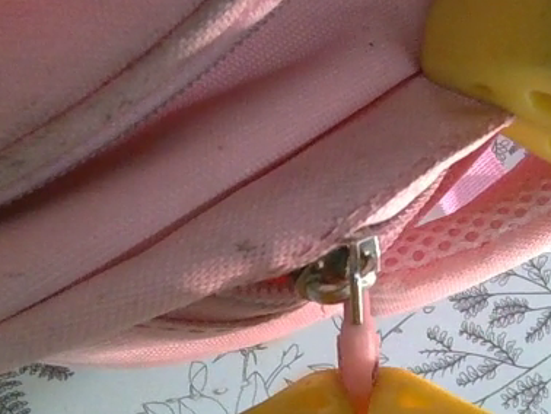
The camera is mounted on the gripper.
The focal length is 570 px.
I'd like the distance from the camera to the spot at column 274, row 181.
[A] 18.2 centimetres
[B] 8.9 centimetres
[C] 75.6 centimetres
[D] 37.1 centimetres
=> [B] 8.9 centimetres
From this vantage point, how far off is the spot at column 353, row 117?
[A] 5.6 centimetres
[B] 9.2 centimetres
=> [B] 9.2 centimetres
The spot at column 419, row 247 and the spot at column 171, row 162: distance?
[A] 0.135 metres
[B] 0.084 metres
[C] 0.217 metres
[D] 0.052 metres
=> [D] 0.052 metres
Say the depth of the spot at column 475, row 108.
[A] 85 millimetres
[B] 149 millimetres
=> [A] 85 millimetres
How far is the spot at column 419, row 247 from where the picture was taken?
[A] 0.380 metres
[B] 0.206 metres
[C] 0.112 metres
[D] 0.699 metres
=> [C] 0.112 metres
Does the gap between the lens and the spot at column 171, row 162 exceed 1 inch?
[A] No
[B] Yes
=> [B] Yes
